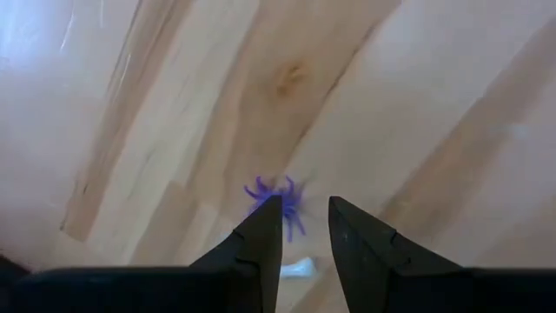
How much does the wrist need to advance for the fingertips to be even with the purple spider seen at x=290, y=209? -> 0.7 in
